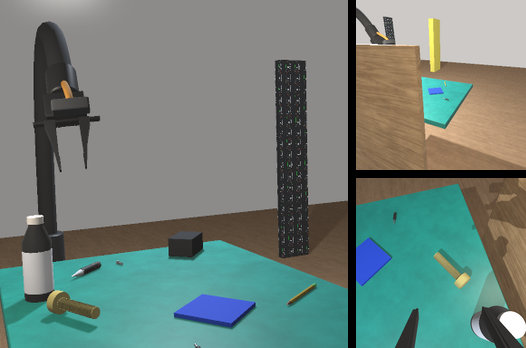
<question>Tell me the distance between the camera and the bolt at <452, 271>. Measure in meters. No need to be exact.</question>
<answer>Approx. 0.34 m.</answer>
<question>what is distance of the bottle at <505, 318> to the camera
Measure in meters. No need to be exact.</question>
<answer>Approx. 0.17 m.</answer>
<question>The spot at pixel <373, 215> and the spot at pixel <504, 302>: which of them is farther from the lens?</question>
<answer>The spot at pixel <373, 215>.</answer>
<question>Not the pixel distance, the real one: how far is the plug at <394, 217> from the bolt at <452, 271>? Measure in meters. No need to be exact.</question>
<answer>Approx. 0.26 m.</answer>
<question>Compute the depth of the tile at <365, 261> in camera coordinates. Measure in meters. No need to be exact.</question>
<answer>Approx. 0.38 m.</answer>
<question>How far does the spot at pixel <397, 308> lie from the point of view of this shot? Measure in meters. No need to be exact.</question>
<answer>Approx. 0.33 m.</answer>
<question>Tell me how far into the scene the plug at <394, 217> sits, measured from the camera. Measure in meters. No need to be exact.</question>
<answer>Approx. 0.44 m.</answer>
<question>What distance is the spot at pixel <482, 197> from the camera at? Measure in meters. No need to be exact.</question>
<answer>Approx. 1.36 m.</answer>
